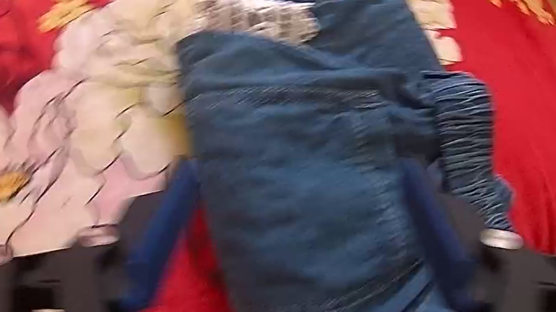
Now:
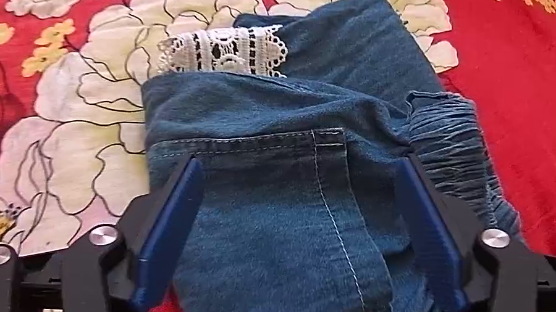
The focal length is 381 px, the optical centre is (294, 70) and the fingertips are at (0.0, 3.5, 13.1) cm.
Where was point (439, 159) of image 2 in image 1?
[460, 117]
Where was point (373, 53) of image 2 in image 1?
[390, 40]
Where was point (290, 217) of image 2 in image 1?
[338, 177]
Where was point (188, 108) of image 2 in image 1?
[230, 64]
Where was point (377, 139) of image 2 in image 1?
[404, 104]
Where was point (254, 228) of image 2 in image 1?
[304, 188]
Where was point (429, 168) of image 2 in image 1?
[451, 125]
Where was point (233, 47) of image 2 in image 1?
[267, 17]
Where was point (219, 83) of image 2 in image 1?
[259, 46]
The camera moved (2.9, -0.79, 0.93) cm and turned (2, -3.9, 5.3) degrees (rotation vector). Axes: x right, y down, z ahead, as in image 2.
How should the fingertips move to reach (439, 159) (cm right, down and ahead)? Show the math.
In image 1: (460, 117)
Lens distortion: significant, but it mostly cancels in the depth
Without the rotation = (460, 117) rotated by (-2, 3.9, -5.3) degrees = (497, 115)
Shift in x = 497 - 439 = 58 px
Pixels from centre = 497 - 294 = 203 px
Depth = (focal length * move right - pixels from centre * move ahead) / shift = (381 * 2.9 - 203 * 0.93) / 58 = (1104.9 - 188.79) / 58 = 916.11 / 58 = 15.8 cm
Right of the camera ~ 6.4 cm
Down from the camera ~ 3.9 cm
Offset = (right, down, depth) - fingertips = (6.4, 3.9, 15.8) - (0.0, 3.5, 13.1) = (6.4, 0.4, 2.7) cm
Is that point where the fingertips would close? no
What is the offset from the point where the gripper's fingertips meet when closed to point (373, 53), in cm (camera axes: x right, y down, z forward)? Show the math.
In image 1: (390, 40)
Lens distortion: small
Without the rotation = (390, 40) rotated by (-2, 3.9, -5.3) degrees = (415, 43)
Shift in x = 415 - 373 = 42 px
Pixels from centre = 415 - 294 = 121 px
Depth = (focal length * move right - pixels from centre * move ahead) / shift = (381 * 2.9 - 121 * 0.93) / 42 = (1104.9 - 112.53) / 42 = 992.37 / 42 = 23.6 cm
Right of the camera = (x - centre x) * depth / focal length = (373 - 294) * 23.6 / 381 = 4.9 cm
Down from the camera = (y - centre y) * depth / focal length = (53 - 70) * 23.6 / 381 = -1.1 cm
Offset = (right, down, depth) - fingertips = (4.9, -1.1, 23.6) - (0.0, 3.5, 13.1) = (4.9, -4.6, 10.5) cm
Is that point where the fingertips would close? no
